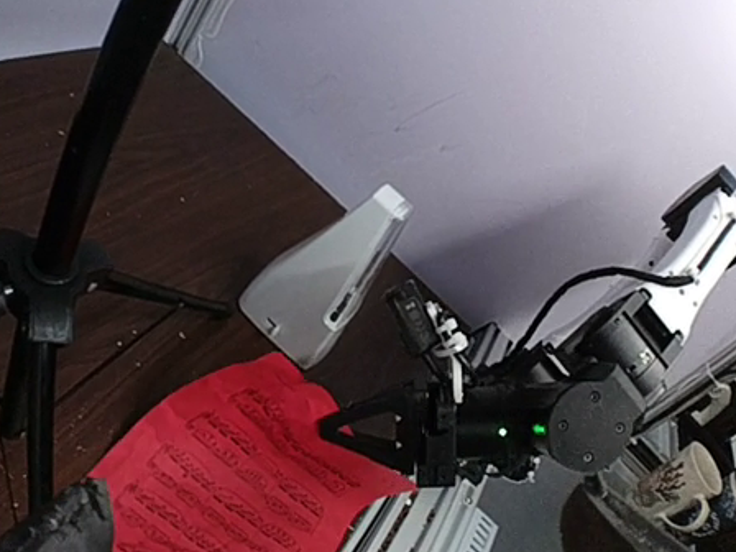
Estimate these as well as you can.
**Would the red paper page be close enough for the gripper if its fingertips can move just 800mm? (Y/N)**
Y

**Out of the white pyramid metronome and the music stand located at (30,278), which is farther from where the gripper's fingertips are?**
The white pyramid metronome

